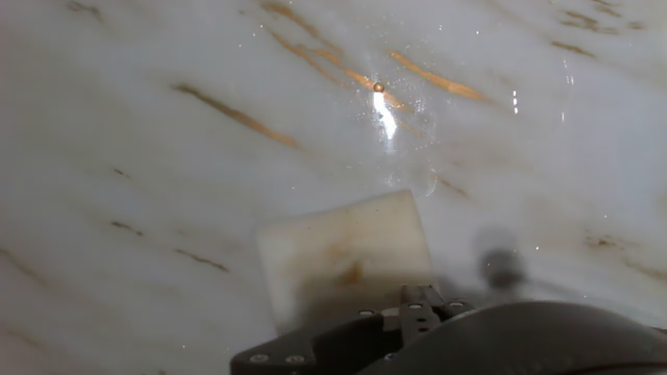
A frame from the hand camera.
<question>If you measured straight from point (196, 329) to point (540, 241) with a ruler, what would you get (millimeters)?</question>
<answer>227 millimeters</answer>
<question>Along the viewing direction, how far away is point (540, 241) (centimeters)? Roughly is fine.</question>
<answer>30 centimeters</answer>
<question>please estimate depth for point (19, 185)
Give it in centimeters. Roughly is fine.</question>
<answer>31 centimeters</answer>
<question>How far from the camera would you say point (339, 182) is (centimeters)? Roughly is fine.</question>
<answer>30 centimeters</answer>
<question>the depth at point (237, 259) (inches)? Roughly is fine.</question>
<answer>12 inches</answer>
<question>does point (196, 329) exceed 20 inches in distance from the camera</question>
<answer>no</answer>
